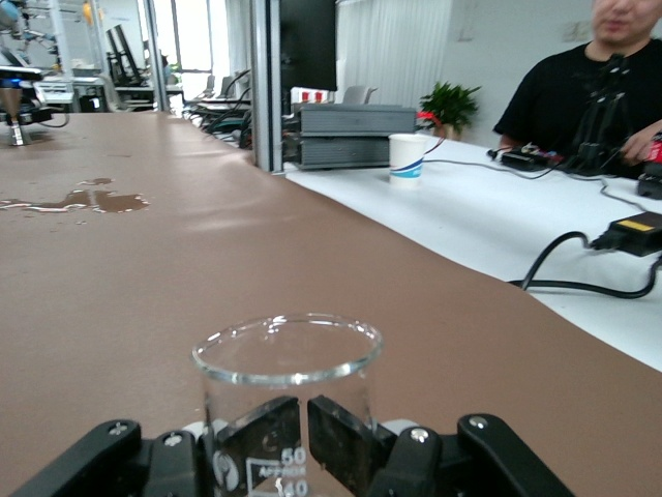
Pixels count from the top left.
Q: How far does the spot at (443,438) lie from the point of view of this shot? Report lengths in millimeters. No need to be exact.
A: 113 mm
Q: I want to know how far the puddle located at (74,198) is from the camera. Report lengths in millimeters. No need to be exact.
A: 552 mm
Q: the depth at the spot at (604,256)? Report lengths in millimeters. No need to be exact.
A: 456 mm
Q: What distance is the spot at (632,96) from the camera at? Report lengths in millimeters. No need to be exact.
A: 971 mm
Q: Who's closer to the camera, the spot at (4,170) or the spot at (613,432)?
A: the spot at (613,432)
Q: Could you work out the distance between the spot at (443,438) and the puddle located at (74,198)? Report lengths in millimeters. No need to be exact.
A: 602 mm
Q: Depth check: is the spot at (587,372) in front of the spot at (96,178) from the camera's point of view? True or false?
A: true
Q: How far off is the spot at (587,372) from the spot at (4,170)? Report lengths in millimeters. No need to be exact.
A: 873 mm
